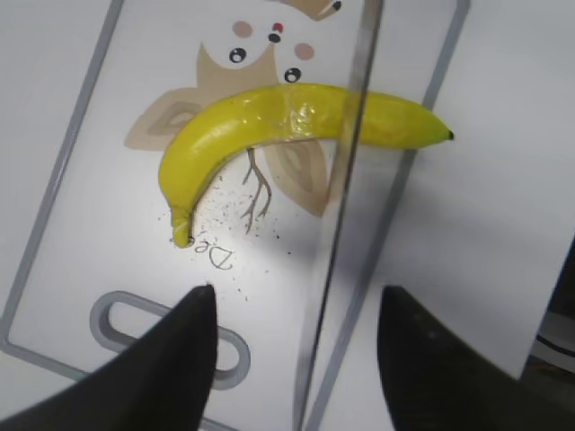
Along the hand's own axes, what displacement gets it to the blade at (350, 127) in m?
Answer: Right by 0.033 metres, up by 0.022 metres, forward by 0.162 metres.
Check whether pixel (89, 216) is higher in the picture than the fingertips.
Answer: Yes.
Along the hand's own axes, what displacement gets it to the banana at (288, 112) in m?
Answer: Left by 0.004 metres, up by 0.030 metres, forward by 0.167 metres.
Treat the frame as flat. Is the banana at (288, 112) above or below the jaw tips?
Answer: Above.
